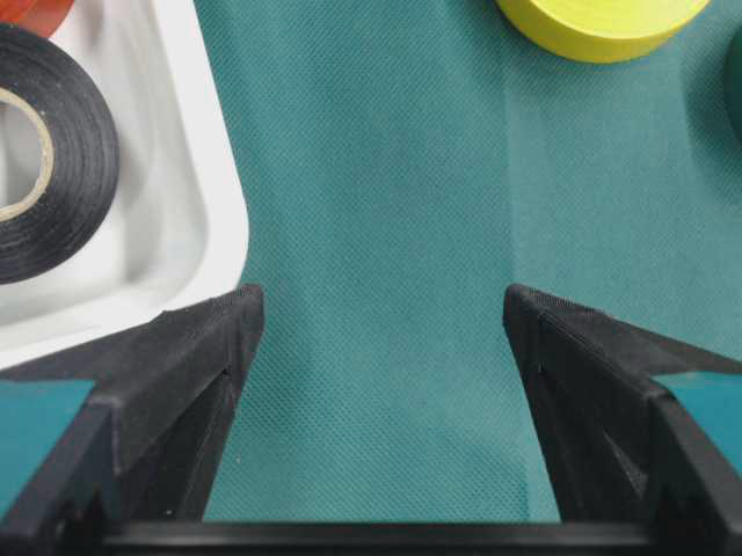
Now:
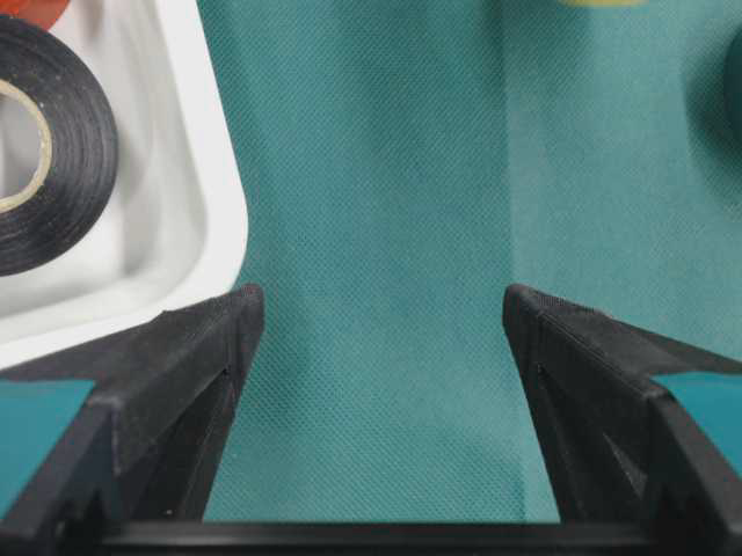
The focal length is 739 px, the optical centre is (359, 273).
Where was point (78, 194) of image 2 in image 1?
[79, 201]
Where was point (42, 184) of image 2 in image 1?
[44, 192]
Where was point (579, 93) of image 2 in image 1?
[578, 93]
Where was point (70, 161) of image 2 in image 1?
[71, 169]
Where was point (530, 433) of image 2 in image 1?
[533, 435]
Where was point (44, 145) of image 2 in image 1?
[45, 153]
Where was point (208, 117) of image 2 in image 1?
[207, 123]
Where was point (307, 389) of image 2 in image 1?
[310, 393]
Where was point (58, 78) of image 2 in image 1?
[59, 86]
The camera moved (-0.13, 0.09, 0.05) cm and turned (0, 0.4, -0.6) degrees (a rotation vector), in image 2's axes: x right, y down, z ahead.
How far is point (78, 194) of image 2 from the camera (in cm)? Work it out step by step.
Same point in image 1: (79, 201)
Lens distortion: small
Without the rotation = (79, 201) rotated by (0, -0.4, 0.6) degrees = (74, 198)
Shift in x = 74 − 78 = -4 px, too small to triangulate
Depth ≈ 19.5 cm
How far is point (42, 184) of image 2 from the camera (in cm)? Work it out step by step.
Same point in image 1: (44, 192)
Lens distortion: small
Without the rotation = (44, 192) rotated by (0, -0.4, 0.6) degrees = (39, 188)
Shift in y = 188 − 184 = 4 px, too small to triangulate
Depth ≈ 19.5 cm
